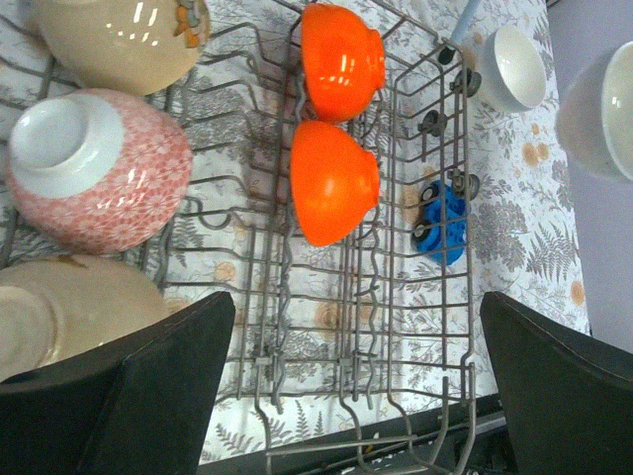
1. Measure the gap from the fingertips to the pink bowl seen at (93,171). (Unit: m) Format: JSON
{"estimate_m": 0.192}
